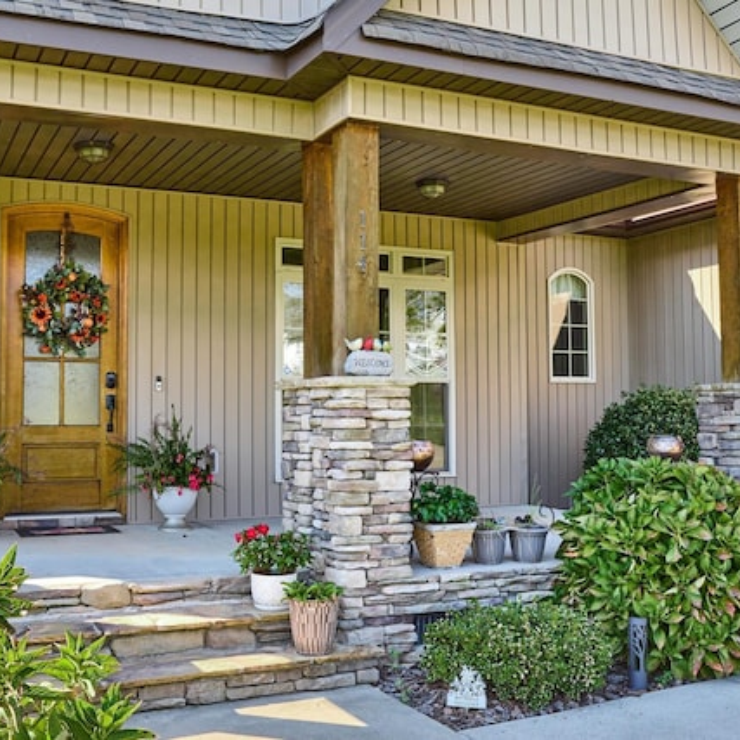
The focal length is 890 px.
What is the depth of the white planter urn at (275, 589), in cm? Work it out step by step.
Opposite edges: (249, 578), (295, 578)
True size ≈ 24.6 cm
Size in the image = 295 - 249 = 46 px
Depth = focal length * true size / size in the image = 890 * 24.6 / 46 = 476.0 cm
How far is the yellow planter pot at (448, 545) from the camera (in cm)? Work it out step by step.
Opposite edges: (414, 540), (472, 540)
True size ≈ 33.9 cm
Size in the image = 472 - 414 = 58 px
Depth = focal length * true size / size in the image = 890 * 33.9 / 58 = 520.2 cm
